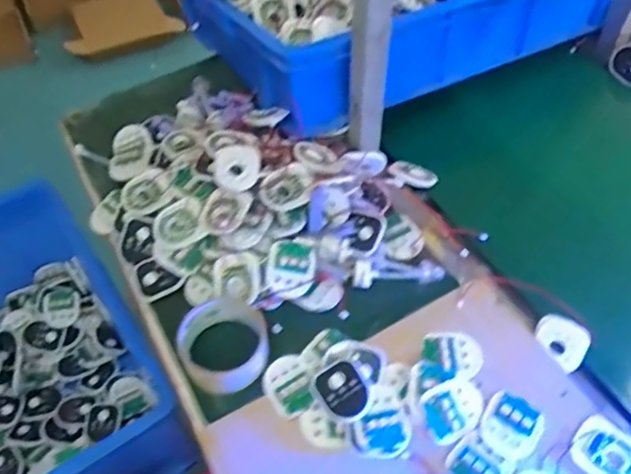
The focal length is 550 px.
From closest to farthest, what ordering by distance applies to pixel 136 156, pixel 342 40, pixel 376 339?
pixel 376 339
pixel 342 40
pixel 136 156

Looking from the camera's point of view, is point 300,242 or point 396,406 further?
point 300,242

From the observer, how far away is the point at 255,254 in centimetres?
59.7

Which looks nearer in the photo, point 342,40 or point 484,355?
point 484,355

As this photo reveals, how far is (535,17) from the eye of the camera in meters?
0.767

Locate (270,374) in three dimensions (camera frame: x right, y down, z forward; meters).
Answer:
(-0.044, 0.135, 0.544)

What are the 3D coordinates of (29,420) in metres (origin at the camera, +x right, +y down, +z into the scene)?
(-0.422, 0.271, 0.818)

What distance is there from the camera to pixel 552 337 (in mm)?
559

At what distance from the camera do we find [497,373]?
53.8cm

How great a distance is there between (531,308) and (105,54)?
2.510m

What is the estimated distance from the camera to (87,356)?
2.869 ft

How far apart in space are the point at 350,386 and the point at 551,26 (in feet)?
2.000

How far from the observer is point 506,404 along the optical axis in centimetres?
50.6

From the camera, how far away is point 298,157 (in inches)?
25.45

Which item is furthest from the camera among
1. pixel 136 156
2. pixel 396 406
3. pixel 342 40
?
pixel 136 156

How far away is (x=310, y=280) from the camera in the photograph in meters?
0.595

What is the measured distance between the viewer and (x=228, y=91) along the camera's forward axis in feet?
2.591

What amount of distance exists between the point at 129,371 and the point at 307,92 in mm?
521

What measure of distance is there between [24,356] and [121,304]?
163 millimetres

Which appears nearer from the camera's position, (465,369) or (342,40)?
(465,369)

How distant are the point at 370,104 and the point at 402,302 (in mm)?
234

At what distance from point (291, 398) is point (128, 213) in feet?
1.012

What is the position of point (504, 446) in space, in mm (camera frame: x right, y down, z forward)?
(168, 186, 492)
